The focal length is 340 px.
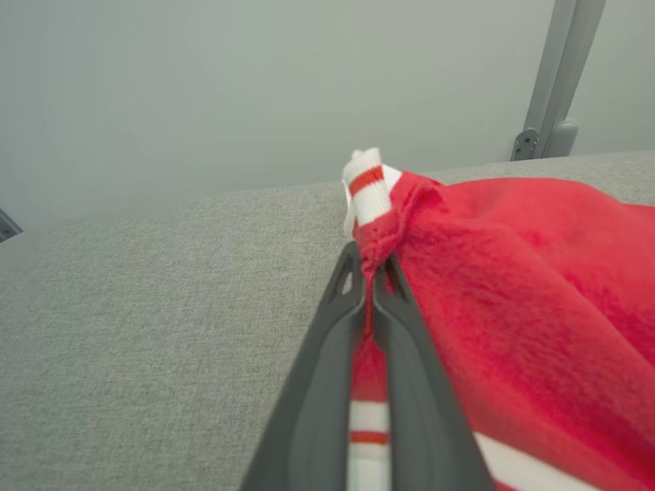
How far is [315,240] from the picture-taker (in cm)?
21.2

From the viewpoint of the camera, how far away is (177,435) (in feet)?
0.463

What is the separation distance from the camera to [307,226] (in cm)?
22.5

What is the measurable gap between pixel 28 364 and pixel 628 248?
0.950 ft

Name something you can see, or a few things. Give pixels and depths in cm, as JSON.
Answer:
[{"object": "bunched striped cuff", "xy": [368, 181], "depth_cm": 11.8}]

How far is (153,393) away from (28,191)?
667 mm

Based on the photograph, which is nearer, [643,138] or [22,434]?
[22,434]

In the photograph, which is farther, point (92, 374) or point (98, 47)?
point (98, 47)

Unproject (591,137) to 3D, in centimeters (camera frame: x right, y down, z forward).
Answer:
(43.6, -17.9, 50.6)

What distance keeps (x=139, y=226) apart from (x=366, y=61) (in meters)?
0.354

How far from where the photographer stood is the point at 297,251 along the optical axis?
0.208 m

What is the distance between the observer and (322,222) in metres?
0.226

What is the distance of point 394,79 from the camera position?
0.454 metres

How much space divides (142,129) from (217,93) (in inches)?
5.52

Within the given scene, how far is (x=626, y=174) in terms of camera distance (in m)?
0.234

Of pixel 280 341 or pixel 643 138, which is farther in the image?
pixel 643 138

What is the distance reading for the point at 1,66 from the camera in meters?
0.458

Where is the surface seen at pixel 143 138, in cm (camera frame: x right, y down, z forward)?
(-28.8, -16.9, 53.3)
